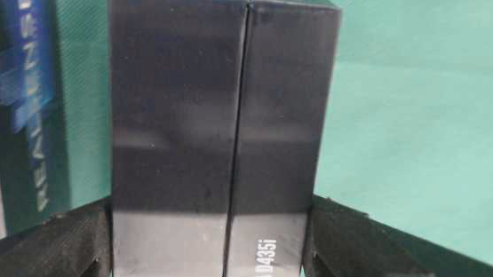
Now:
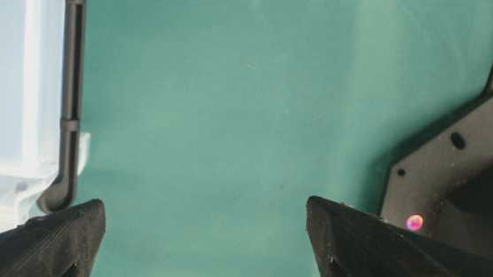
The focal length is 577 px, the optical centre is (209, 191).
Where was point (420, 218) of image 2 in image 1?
out of view
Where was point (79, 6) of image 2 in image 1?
out of view
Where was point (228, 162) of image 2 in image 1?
out of view
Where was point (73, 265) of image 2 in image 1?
on the gripper
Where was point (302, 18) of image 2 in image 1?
out of view
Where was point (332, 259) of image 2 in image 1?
on the gripper
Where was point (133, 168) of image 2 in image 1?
out of view
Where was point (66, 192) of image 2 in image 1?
out of view
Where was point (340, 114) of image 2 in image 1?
out of view
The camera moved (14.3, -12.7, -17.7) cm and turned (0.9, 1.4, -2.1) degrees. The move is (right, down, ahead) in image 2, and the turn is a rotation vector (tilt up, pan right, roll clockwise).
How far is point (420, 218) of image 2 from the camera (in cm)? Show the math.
In image 1: out of view, so can't triangulate
Depth by eye ~ 38.2 cm
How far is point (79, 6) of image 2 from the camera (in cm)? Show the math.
In image 1: out of view, so can't triangulate
Depth by eye ~ 26.9 cm
